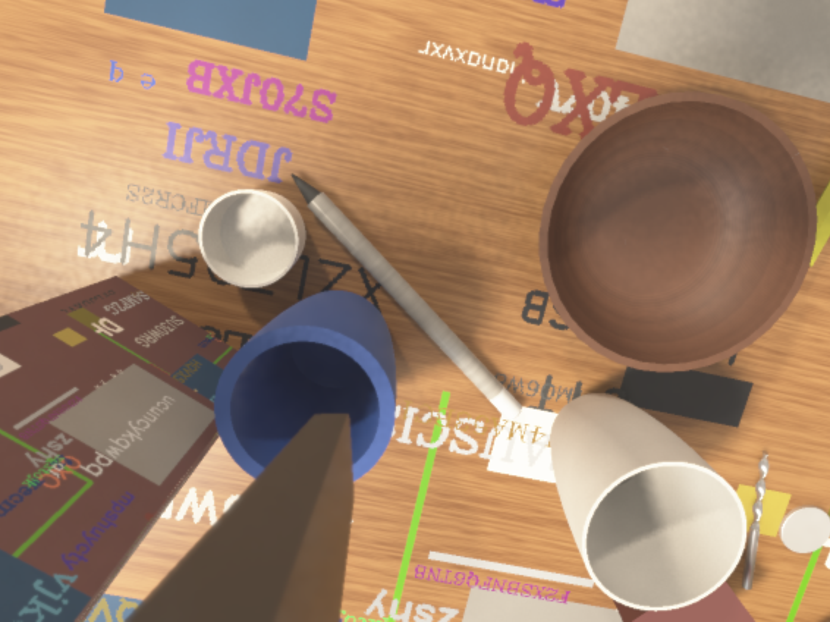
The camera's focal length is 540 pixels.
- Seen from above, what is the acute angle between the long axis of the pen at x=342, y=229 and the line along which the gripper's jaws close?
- roughly 49°
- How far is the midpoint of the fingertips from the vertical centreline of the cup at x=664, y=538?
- roughly 0.078 m
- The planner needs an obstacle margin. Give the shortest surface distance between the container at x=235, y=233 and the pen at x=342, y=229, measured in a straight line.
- roughly 0.004 m
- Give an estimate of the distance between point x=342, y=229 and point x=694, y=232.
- roughly 0.137 m
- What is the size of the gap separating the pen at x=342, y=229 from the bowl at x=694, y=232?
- roughly 0.041 m
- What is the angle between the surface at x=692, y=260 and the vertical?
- roughly 89°
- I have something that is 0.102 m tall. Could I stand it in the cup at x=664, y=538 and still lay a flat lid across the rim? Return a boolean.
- false
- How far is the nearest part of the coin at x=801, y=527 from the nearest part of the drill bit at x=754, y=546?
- roughly 0.011 m
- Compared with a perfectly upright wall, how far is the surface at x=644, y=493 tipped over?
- roughly 8°
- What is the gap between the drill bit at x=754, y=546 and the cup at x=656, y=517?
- roughly 0.051 m
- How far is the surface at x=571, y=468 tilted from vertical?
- roughly 3°
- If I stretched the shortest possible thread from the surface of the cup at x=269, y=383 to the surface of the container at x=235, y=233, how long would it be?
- roughly 0.011 m
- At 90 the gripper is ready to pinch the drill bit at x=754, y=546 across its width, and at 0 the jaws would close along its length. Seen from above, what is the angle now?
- roughly 88°
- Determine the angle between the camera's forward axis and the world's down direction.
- roughly 15°
